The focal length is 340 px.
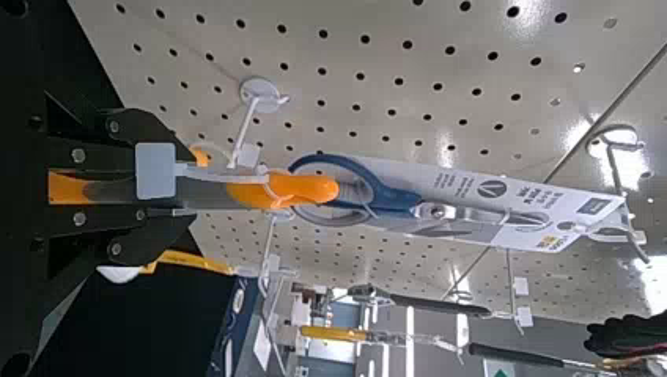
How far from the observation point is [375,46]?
234mm

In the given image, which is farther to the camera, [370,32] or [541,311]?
[541,311]

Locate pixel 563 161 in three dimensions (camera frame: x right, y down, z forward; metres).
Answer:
(0.198, -0.027, 0.294)

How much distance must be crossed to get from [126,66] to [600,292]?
0.626 m

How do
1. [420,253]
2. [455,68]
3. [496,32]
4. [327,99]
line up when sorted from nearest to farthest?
1. [496,32]
2. [455,68]
3. [327,99]
4. [420,253]

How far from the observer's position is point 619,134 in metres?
0.264

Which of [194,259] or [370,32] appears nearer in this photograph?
[370,32]

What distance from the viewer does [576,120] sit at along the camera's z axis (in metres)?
0.260

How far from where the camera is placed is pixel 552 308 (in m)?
0.536

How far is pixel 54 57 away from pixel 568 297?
0.680 meters

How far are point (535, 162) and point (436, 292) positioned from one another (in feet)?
1.013

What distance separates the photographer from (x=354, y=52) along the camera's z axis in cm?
24.0

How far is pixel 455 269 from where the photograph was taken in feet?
1.557

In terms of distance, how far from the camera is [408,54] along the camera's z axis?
0.236m

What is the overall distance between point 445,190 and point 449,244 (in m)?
0.228

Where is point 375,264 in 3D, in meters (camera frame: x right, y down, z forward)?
(0.057, 0.105, 0.495)

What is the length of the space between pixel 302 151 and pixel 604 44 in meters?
0.237

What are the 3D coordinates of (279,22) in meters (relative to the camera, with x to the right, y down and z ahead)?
(-0.038, -0.115, 0.230)

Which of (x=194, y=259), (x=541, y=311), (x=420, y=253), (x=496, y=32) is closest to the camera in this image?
(x=496, y=32)

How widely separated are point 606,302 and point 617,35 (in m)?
0.445

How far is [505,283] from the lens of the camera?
48.8 centimetres

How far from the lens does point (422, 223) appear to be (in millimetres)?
247

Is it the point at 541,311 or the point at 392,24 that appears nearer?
the point at 392,24
